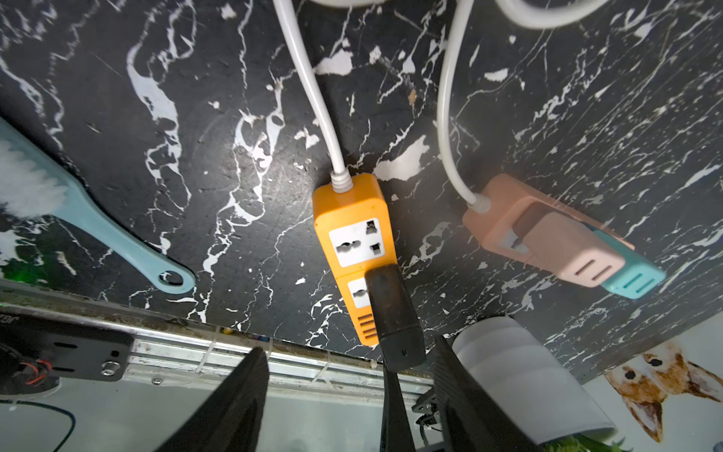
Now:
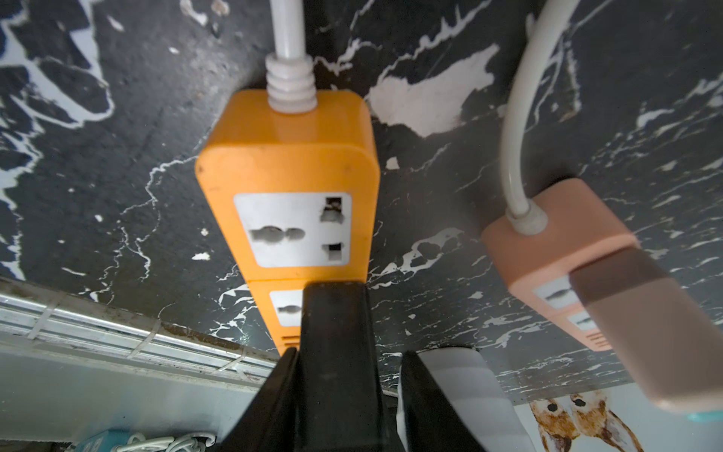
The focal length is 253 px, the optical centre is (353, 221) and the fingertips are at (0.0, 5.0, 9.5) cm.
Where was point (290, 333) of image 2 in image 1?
[364, 313]
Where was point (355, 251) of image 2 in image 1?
[386, 246]
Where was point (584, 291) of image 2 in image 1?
[520, 234]
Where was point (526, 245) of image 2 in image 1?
[482, 218]
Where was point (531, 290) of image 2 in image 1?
[496, 244]
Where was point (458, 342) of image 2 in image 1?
[490, 312]
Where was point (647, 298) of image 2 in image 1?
[544, 225]
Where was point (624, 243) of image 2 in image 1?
[530, 201]
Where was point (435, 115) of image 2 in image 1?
[408, 169]
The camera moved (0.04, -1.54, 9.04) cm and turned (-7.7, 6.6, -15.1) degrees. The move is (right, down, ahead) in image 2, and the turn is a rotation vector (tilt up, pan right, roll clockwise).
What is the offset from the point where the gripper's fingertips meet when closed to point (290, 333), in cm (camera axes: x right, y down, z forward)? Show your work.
Match in image 1: (364, 313)
Lens distortion: small
Corrected for the turn = (364, 313) rotated by (7.7, -6.6, 15.1) degrees = (316, 273)
Parallax in y = 273 - 333 = -60 px
Pixels from centre = 273 - 221 = 52 px
Depth = (focal length · move down - pixels from centre · move ahead) / parallax = (253 · (-1.54) - 52 · 9.04) / (-60) = (-389.62 - 470.08) / (-60) = -859.7 / (-60) = 14.3 cm
Right of the camera ≈ -3.6 cm
Down from the camera ≈ 5.9 cm
From the fingertips = (right, down, depth) - fingertips = (-3.6, 5.9, 14.3) - (0.0, 5.0, 9.5) = (-3.6, 0.9, 4.8) cm
Between the fingers? no
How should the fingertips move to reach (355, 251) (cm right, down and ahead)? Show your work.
Match in image 1: (386, 246)
Lens distortion: small
Corrected for the turn = (386, 246) rotated by (7.7, -6.6, 15.1) degrees = (354, 216)
Parallax in y = 216 - 251 = -35 px
Pixels from centre = 216 - 221 = -5 px
Depth = (focal length · move down - pixels from centre · move ahead) / parallax = (253 · (-1.54) - (-5) · 9.04) / (-35) = (-389.62 - (-45.2)) / (-35) = -344.42 / (-35) = 9.8 cm
Right of the camera = (x - centre x) · depth / focal length = (355 - 353) · 9.8 / 253 = 0.1 cm
Down from the camera = (y - centre y) · depth / focal length = (251 - 221) · 9.8 / 253 = 1.2 cm
From the fingertips = (right, down, depth) - fingertips = (0.1, 1.2, 9.8) - (0.0, 5.0, 9.5) = (0.1, -3.8, 0.3) cm
Between the fingers? no
